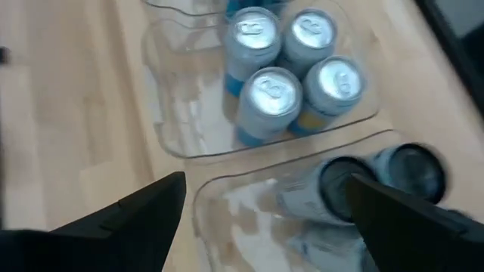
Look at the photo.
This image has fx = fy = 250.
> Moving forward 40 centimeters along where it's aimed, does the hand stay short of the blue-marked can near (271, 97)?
No
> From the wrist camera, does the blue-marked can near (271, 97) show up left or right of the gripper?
Right
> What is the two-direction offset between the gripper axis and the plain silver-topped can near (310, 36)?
0.064 meters right, 0.066 meters up
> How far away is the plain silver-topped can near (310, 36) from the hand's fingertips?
0.221 meters
